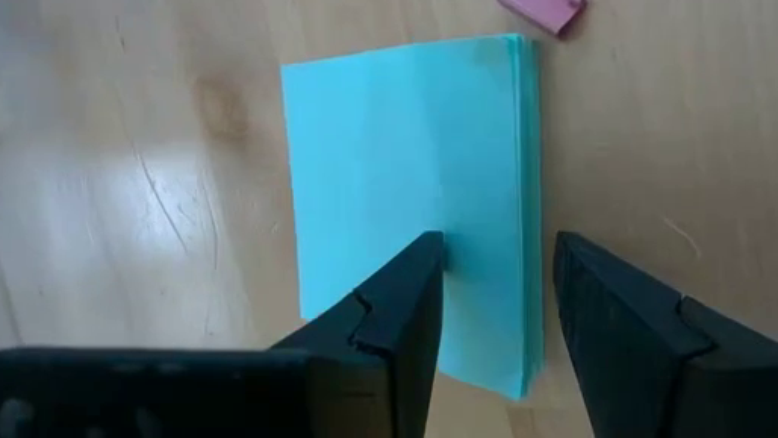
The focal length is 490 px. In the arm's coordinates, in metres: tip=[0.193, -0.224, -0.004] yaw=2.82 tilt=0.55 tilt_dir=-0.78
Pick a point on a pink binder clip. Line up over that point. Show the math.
Pink binder clip: at (548, 2)
Going straight down, the gripper lands at: (488, 257)
Offset right in the picture ≈ 0.011 m
Offset up in the picture ≈ 0.055 m
Picture right, in the arm's axes = (cos(yaw), sin(yaw)) = (cos(2.82), sin(2.82)) = (-0.949, 0.316)
Picture up, in the arm's axes = (-sin(yaw), cos(yaw)) = (-0.316, -0.949)
Move = offset right × picture right + offset up × picture up = 0.011 × (-0.949, 0.316) + 0.055 × (-0.316, -0.949) = (-0.028, -0.049) m
Target = tip + move = (0.193, -0.224) + (-0.028, -0.049) = (0.165, -0.273) m
Distance to move = √((-0.028)² + (-0.049)²) = 0.056 m
Lined up to begin with (within 0.02 m)? 0.056 ≥ 0.02, so no
